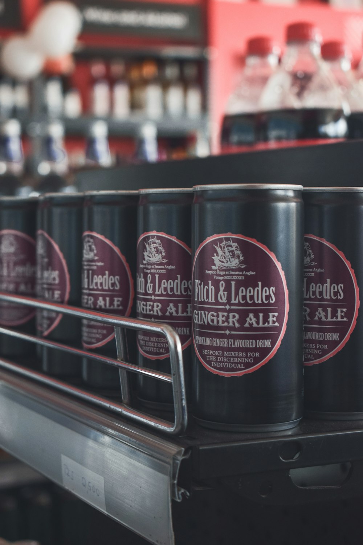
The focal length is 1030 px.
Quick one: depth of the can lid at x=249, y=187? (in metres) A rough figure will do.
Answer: 0.50m
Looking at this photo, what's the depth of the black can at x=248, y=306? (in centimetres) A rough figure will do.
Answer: 50cm
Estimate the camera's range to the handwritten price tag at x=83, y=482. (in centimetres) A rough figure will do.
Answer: 55cm
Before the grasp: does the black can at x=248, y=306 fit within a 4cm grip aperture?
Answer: No
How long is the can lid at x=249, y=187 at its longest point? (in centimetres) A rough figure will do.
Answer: 5cm
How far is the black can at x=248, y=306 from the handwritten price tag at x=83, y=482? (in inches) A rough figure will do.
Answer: 5in
